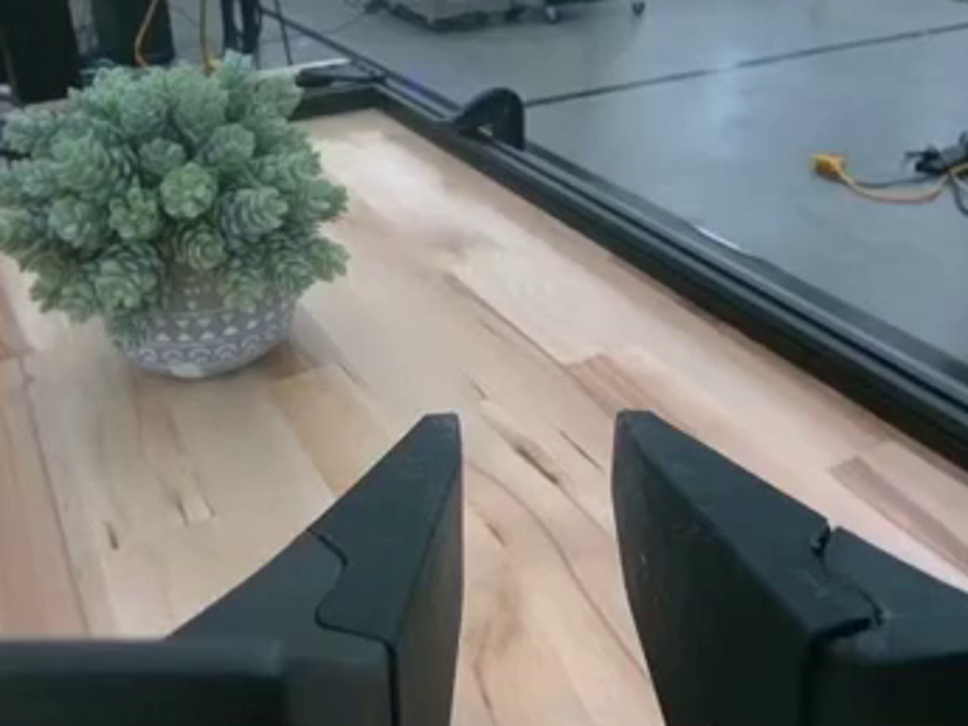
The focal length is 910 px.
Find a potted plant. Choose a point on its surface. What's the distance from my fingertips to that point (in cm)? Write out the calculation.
Where the fingertips would meet: at (537, 442), depth: about 10.9 cm
Potted plant: at (161, 198), depth: about 35.3 cm
Ahead = object depth - fingertip depth = 35.3 - 10.9 = 24.4 cm
Right of the fingertips: about -12.2 cm
Down from the fingertips: about -5.3 cm
Straight-line distance = sqrt(ahead^2 + right^2 + down^2) = sqrt(24.4^2 + (-12.2)^2 + (-5.3)^2) = 27.8 cm
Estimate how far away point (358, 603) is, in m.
0.062
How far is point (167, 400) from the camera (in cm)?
41.4
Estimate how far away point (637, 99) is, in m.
3.502
